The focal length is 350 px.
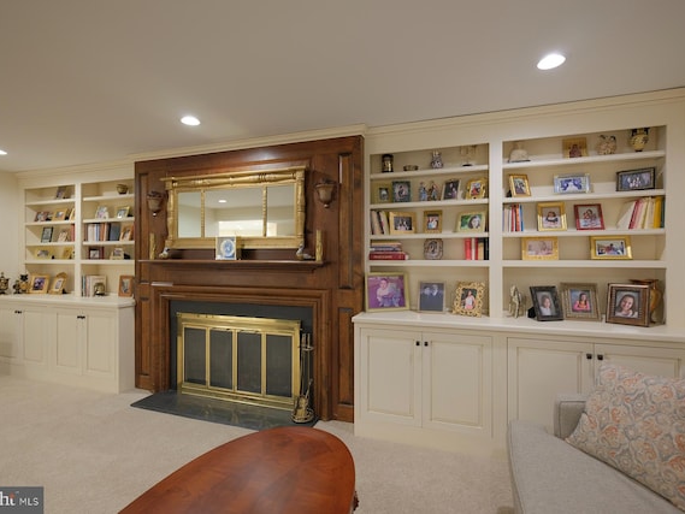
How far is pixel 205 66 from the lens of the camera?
200cm

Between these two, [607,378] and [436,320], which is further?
[436,320]

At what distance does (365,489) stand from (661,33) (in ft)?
9.50

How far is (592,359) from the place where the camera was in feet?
7.28

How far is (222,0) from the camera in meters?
1.48

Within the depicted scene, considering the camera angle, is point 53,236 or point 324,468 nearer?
point 324,468

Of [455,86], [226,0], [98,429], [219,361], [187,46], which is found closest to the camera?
[226,0]

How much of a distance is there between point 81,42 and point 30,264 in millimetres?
4240

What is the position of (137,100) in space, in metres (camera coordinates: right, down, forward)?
(-1.42, -1.09, 2.43)

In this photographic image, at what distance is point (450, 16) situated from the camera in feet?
5.15

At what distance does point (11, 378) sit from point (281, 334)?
3.45m

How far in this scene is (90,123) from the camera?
9.37ft

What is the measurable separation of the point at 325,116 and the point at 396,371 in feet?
6.76

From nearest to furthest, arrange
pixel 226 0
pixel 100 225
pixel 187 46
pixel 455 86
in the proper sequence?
1. pixel 226 0
2. pixel 187 46
3. pixel 455 86
4. pixel 100 225

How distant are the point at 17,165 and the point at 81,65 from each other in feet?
10.8

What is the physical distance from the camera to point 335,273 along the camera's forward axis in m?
3.00

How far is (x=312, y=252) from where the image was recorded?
3065 millimetres

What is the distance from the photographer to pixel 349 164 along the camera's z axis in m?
2.94

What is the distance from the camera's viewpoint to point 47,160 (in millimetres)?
3999

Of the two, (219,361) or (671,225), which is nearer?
(671,225)

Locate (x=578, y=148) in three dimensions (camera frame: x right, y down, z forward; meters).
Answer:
(1.82, -0.83, 2.66)

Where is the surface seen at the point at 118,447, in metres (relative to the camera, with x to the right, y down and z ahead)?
(-1.64, 1.40, 2.57)

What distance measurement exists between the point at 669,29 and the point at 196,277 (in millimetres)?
3759
